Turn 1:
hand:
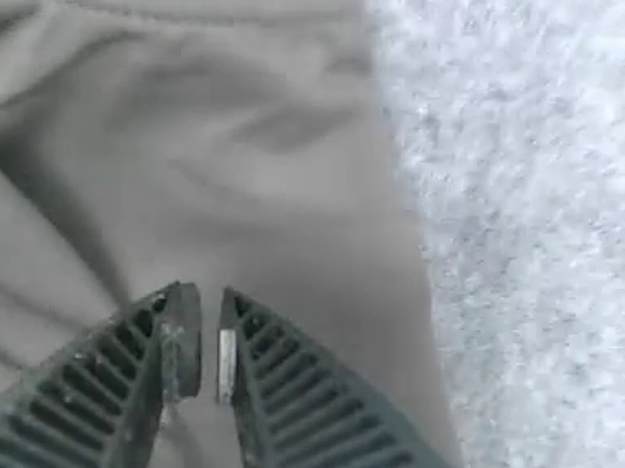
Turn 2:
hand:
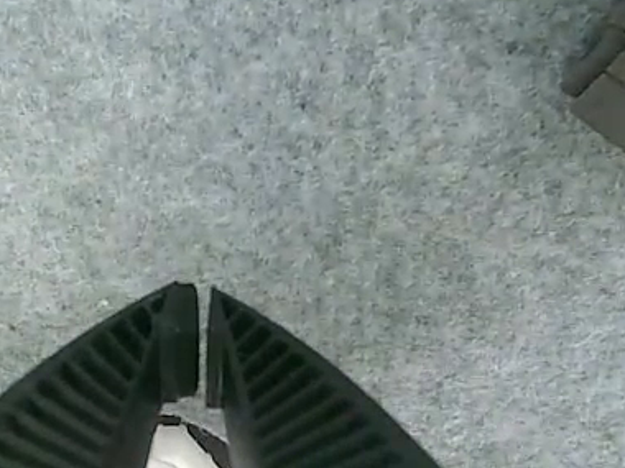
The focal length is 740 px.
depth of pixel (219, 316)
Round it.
Around 0.13 m.
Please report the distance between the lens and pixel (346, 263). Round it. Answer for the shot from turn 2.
Close to 0.23 m.
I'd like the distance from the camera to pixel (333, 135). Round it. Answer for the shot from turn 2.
Approximately 0.21 m.
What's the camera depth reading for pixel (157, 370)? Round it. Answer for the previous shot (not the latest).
I'd say 0.11 m.
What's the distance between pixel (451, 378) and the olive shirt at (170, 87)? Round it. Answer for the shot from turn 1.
Estimated: 0.10 m.
